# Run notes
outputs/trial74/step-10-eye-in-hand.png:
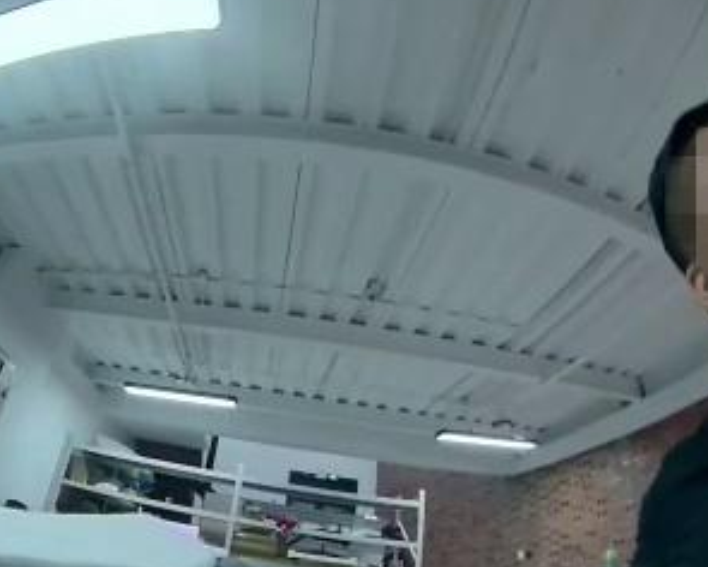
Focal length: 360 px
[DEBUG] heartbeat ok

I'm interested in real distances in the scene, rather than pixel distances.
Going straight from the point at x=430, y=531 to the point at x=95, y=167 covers 691 centimeters.
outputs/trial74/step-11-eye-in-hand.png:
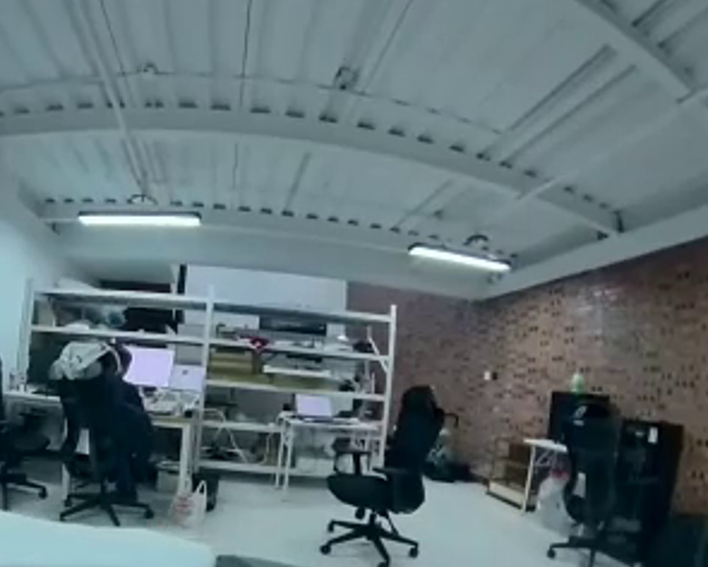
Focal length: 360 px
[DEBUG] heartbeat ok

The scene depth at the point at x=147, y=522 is 168 centimeters.
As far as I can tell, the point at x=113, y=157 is 262 centimeters from the camera.
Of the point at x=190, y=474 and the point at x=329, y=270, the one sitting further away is the point at x=329, y=270.
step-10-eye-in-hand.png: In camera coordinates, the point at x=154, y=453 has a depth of 436 centimeters.
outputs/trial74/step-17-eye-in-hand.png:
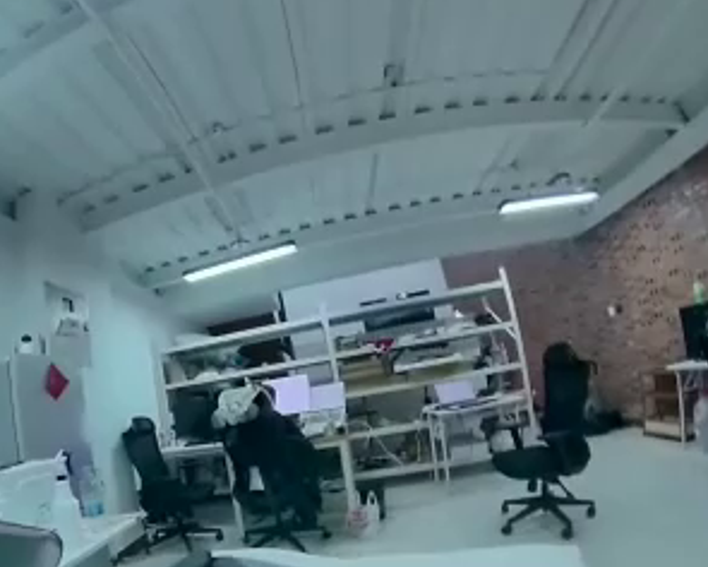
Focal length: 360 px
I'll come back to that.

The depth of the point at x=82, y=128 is 177 centimeters.
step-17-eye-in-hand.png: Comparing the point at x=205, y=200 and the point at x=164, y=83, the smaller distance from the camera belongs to the point at x=164, y=83.
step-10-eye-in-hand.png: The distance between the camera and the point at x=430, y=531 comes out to 558 centimeters.
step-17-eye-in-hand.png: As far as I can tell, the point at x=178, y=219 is 311 centimeters from the camera.
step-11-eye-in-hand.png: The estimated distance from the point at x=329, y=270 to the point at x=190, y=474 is 283 centimeters.
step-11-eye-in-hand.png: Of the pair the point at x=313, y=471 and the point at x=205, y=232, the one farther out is the point at x=205, y=232.
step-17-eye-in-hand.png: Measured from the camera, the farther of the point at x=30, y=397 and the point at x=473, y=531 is the point at x=473, y=531.
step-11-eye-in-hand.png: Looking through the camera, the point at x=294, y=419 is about 301 centimeters away.
